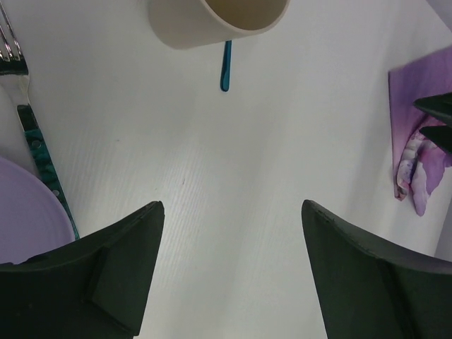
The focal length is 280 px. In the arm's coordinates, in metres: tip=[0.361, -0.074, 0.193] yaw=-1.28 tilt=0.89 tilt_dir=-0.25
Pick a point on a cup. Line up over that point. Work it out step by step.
Cup: pixel (184, 24)
Going straight down, the gripper lands at: (146, 168)
Gap right in the picture ≈ 0.013 m
Gap up in the picture ≈ 0.123 m
Picture right, in the arm's axes = (cos(yaw), sin(yaw)) = (cos(-1.28), sin(-1.28)) = (0.287, -0.958)
Picture up, in the arm's axes = (-sin(yaw), cos(yaw)) = (0.958, 0.287)
Move = gap right × picture right + gap up × picture up = 0.013 × (0.287, -0.958) + 0.123 × (0.958, 0.287) = (0.122, 0.023) m
New position = tip + move = (0.361, -0.074) + (0.122, 0.023) = (0.483, -0.051) m
Distance to move = √(0.122² + 0.023²) = 0.124 m
Lined up already (within 0.02 m)? 0.124 ≥ 0.02, so no
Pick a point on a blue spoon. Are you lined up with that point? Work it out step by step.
Blue spoon: pixel (228, 46)
Going straight down, the gripper lands at: (146, 168)
Gap right in the picture ≈ 0.097 m
Gap up in the picture ≈ 0.137 m
Picture right, in the arm's axes = (cos(yaw), sin(yaw)) = (cos(-1.28), sin(-1.28)) = (0.287, -0.958)
Picture up, in the arm's axes = (-sin(yaw), cos(yaw)) = (0.958, 0.287)
Move = gap right × picture right + gap up × picture up = 0.097 × (0.287, -0.958) + 0.137 × (0.958, 0.287) = (0.159, -0.054) m
New position = tip + move = (0.361, -0.074) + (0.159, -0.054) = (0.520, -0.128) m
Distance to move = √(0.159² + (-0.054)²) = 0.168 m
Lined up (within 0.02 m)? 0.168 ≥ 0.02, so no
